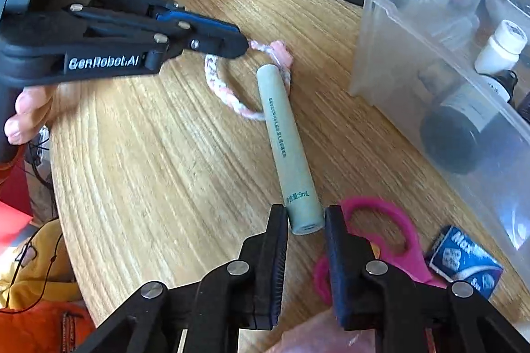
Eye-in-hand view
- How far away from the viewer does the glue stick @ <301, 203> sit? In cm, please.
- Maybe 12 centimeters.
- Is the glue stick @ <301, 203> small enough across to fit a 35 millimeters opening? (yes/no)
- Yes
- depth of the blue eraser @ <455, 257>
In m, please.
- That's 0.13 meters.
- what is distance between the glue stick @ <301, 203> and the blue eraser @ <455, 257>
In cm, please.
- Roughly 9 centimeters.
